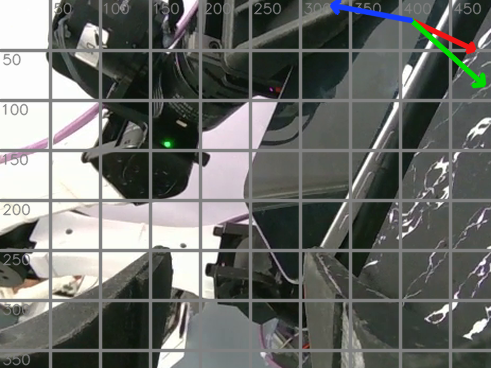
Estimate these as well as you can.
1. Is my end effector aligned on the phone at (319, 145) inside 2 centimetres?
nope
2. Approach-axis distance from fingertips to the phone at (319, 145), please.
4.0 centimetres
